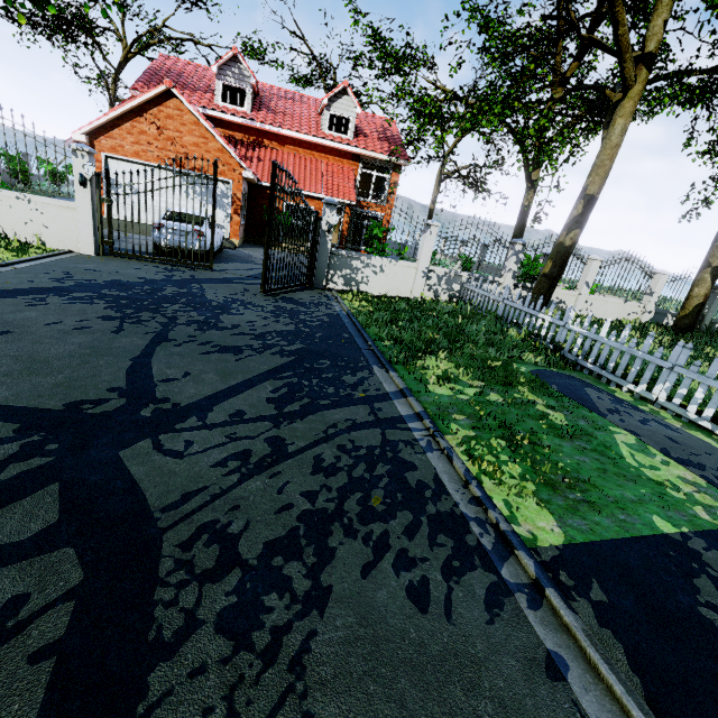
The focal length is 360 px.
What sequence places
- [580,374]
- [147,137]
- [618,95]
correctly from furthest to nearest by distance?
[147,137], [618,95], [580,374]

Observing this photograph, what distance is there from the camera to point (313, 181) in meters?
20.8

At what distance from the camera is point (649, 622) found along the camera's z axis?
2273 mm

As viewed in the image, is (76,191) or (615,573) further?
(76,191)

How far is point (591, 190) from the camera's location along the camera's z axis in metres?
10.8

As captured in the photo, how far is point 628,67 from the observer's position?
992 cm

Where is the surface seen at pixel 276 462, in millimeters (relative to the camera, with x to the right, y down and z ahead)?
(-706, 889, 3074)

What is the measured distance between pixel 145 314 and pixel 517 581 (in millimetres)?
6210

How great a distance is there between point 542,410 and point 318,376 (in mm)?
3208

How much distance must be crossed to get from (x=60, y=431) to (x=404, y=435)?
10.2ft

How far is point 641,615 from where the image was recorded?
7.58 ft

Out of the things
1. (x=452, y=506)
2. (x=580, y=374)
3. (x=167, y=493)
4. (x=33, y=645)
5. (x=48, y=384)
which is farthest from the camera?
(x=580, y=374)

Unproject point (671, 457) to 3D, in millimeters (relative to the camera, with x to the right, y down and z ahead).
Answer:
(3760, 1181, 4320)

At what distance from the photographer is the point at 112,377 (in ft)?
12.7

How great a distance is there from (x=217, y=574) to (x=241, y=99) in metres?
31.0

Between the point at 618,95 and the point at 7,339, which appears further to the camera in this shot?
the point at 618,95

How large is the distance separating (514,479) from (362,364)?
290 cm

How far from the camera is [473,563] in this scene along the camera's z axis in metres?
2.49

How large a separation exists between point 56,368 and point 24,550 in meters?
2.50

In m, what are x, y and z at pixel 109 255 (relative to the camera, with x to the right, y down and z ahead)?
(-6.90, -2.87, 9.92)

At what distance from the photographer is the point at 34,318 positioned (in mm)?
4984

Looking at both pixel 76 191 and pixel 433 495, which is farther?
pixel 76 191

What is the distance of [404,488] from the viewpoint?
309 cm
